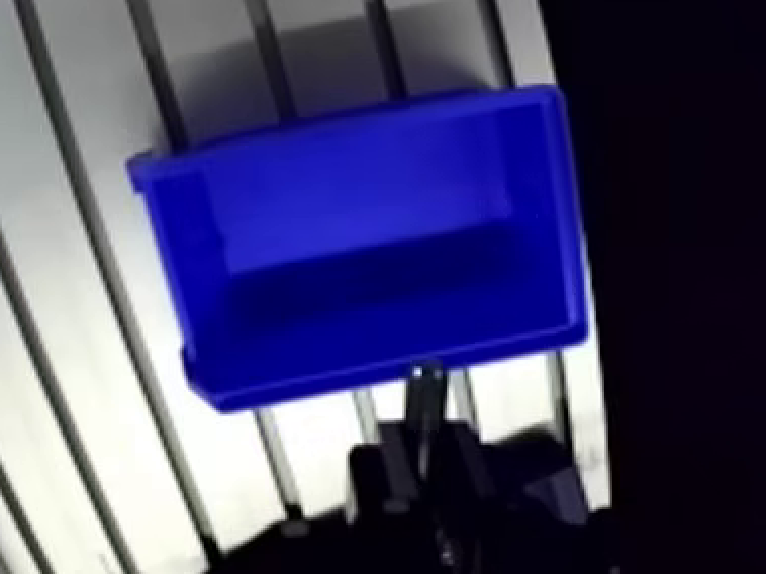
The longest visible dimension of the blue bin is 16.8 centimetres.
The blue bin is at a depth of 34.9 centimetres.
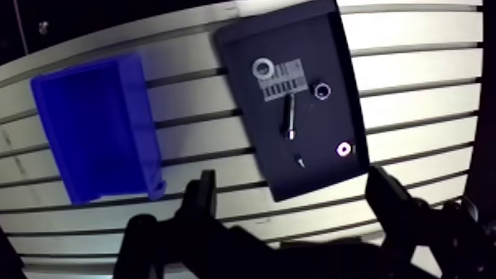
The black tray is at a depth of 31.9 centimetres.
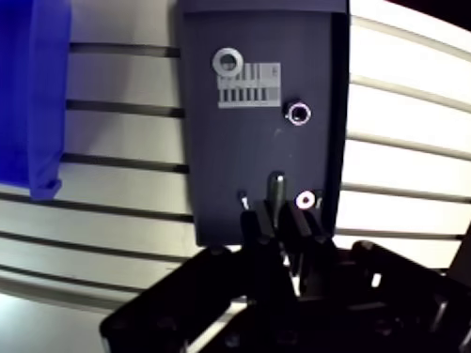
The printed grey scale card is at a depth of 27.9 centimetres.
